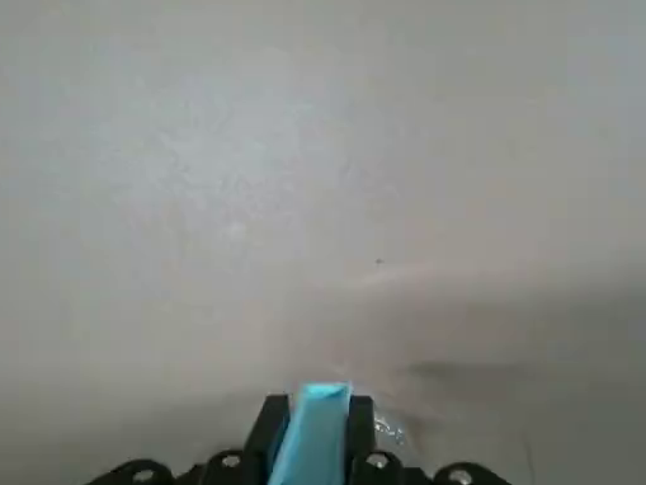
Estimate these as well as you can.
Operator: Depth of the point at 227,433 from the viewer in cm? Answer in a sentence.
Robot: The camera is separated from the point at 227,433 by 26.7 cm.
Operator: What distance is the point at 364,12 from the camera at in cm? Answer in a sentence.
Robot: The point at 364,12 appears at a camera distance of 25.1 cm.
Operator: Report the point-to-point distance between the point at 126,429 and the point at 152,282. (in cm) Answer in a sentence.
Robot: A string stretched from the point at 126,429 to the point at 152,282 would measure 8.6 cm.
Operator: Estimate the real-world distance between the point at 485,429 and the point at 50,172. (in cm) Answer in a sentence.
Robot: From the point at 485,429 to the point at 50,172 it is 27.3 cm.
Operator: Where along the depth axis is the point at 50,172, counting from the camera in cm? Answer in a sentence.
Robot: The camera sees the point at 50,172 at a depth of 28.0 cm.
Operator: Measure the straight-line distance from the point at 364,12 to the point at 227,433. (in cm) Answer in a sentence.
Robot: The segment joining the point at 364,12 and the point at 227,433 has a length of 23.3 cm.
